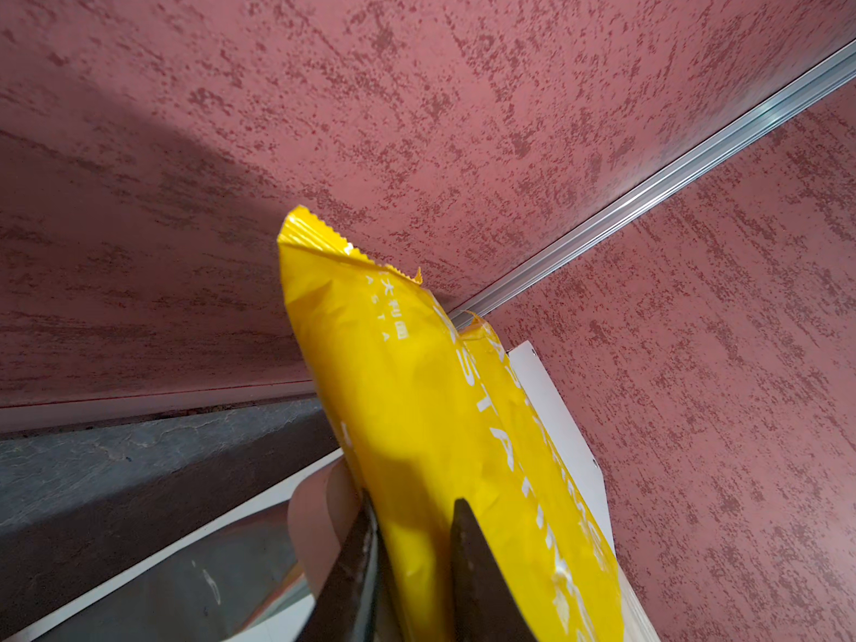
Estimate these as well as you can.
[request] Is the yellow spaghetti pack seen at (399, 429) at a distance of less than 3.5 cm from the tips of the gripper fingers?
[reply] yes
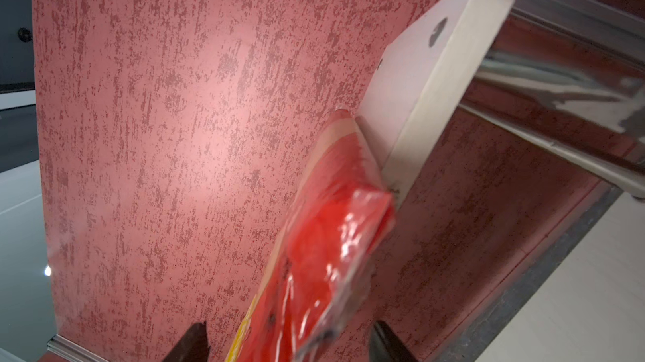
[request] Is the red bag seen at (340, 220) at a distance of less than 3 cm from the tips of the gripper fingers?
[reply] no
